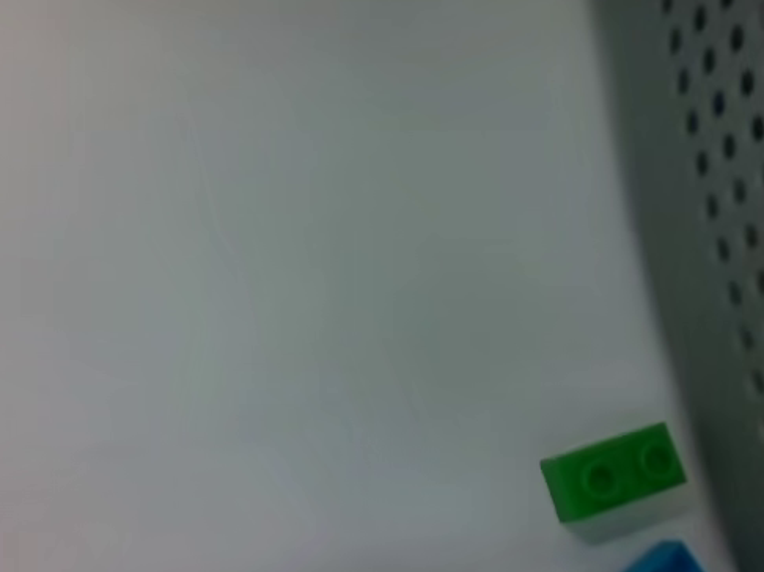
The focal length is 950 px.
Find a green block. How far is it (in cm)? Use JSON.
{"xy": [620, 470], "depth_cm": 23.3}
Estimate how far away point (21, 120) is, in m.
0.228
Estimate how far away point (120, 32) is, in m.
0.239
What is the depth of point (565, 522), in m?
0.235
